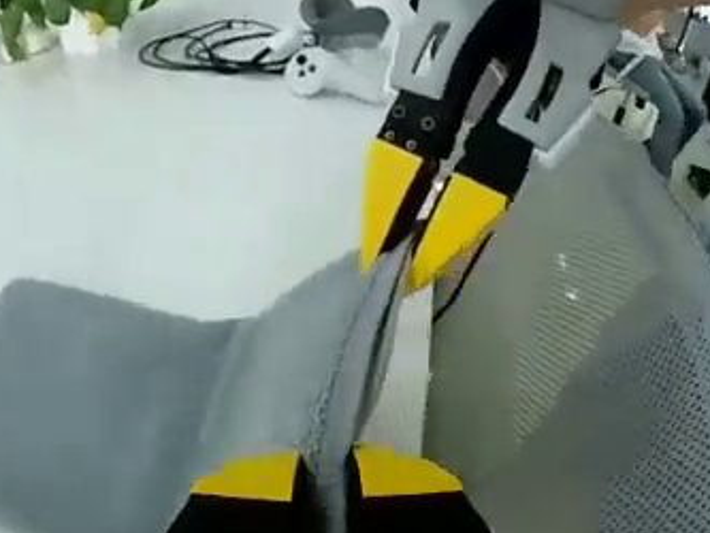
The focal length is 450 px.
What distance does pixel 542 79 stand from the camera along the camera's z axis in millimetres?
147

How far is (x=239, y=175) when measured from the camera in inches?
16.43

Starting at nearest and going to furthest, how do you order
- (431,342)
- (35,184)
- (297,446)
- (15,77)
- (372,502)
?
1. (372,502)
2. (297,446)
3. (431,342)
4. (35,184)
5. (15,77)

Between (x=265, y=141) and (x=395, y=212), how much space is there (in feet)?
1.11

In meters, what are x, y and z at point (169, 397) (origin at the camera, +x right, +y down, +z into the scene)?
(-0.115, 0.083, 0.258)

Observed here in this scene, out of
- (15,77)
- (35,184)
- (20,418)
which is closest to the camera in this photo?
(20,418)

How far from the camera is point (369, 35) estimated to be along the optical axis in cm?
64.0

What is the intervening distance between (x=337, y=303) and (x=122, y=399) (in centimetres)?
18.2

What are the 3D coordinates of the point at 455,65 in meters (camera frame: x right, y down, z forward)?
(0.039, -0.077, 0.158)

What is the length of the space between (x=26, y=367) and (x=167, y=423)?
0.376 ft

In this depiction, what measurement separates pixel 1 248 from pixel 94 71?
1.236 feet

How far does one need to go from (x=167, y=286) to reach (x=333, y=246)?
137 mm

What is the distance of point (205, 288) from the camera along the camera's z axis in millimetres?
321

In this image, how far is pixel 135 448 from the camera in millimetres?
231

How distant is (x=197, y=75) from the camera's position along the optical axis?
56.1cm

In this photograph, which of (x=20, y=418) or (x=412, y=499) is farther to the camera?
(x=20, y=418)

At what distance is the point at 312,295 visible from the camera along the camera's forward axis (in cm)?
17.3

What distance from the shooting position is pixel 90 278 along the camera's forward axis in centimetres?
31.0

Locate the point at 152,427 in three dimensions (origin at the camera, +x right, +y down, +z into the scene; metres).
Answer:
(-0.122, 0.099, 0.242)

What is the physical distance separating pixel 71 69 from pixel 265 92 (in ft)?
1.13

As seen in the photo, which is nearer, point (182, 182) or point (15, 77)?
point (182, 182)

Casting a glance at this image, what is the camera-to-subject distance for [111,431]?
23.4 cm

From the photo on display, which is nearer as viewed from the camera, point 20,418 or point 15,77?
point 20,418
